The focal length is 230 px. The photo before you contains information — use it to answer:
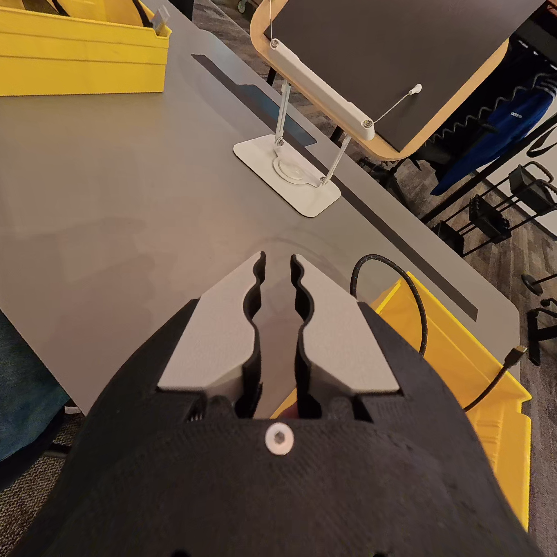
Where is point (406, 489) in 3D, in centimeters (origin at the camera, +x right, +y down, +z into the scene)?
(2.4, 3.9, 4.3)

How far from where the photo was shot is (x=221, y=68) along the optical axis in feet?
2.12

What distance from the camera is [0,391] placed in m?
0.23

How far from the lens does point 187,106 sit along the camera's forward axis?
19.57 inches

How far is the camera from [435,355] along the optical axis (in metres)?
0.35

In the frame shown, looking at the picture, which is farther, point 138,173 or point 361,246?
point 361,246

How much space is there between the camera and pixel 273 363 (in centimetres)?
29.7

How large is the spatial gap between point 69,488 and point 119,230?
32.6 centimetres

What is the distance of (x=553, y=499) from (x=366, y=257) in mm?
1998

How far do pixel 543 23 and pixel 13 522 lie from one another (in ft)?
8.42

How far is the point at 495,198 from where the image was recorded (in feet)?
11.12

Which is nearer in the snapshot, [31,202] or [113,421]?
[113,421]

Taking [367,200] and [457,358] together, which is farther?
[367,200]

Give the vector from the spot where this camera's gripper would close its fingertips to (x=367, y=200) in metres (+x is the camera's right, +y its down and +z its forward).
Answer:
(0.226, -0.183, 0.440)

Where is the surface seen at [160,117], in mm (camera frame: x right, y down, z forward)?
(-225, -307, 447)

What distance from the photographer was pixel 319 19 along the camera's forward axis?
13.98 inches

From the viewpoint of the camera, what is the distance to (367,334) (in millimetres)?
80

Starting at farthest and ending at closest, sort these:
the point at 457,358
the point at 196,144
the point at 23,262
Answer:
the point at 196,144 → the point at 457,358 → the point at 23,262

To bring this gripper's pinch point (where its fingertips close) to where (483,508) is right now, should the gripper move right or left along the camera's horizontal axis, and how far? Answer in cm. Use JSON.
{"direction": "right", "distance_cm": 3.8}

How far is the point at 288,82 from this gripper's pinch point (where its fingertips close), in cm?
39.9

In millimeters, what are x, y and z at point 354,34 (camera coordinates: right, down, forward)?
(113, -364, 350)

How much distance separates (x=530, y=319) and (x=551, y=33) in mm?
1993

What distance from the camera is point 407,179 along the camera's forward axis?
100.59 inches

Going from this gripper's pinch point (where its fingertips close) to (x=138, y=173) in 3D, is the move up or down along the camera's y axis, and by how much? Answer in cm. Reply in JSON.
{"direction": "up", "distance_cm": 14.8}

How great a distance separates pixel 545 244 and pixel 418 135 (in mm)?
4615

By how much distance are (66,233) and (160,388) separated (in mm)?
319

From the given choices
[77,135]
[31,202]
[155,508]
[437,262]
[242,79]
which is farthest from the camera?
[242,79]
